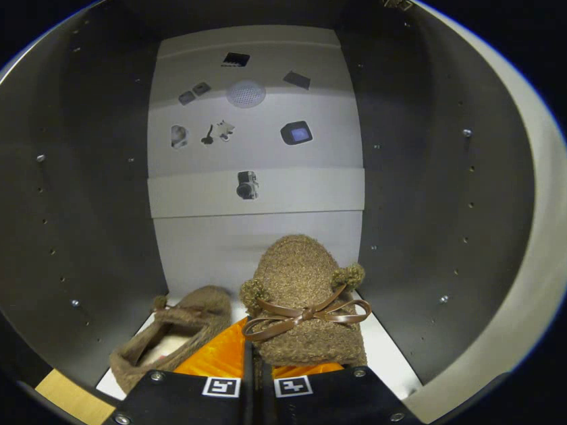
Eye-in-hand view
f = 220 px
What's the distance from my viewpoint to the pale round disc @ (246,93)?
A. 30 cm
B. 61 cm
A

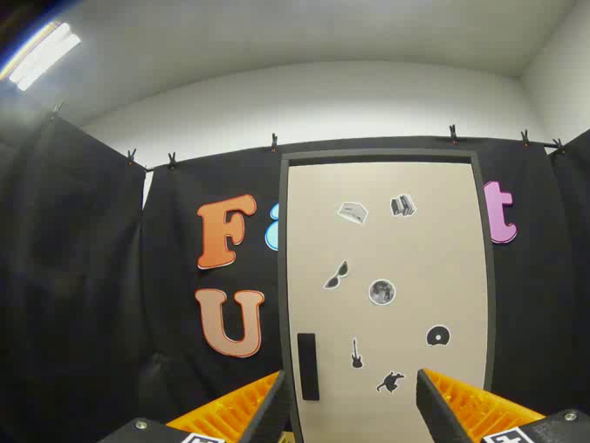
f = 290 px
What's the distance from my viewpoint to the spot at (204,163)?
A. 299 cm
B. 196 cm
C. 128 cm
D. 458 cm
C

